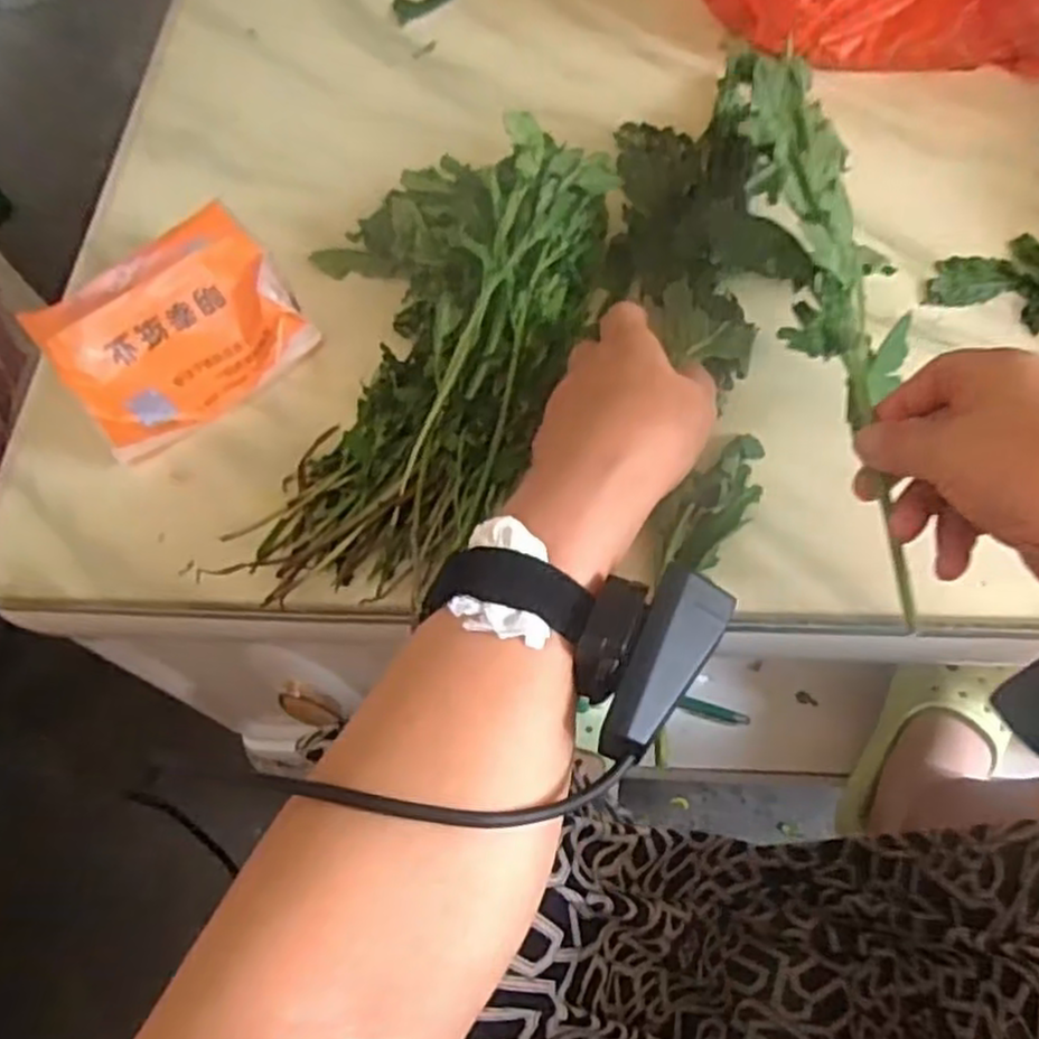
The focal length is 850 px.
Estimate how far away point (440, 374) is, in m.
0.417
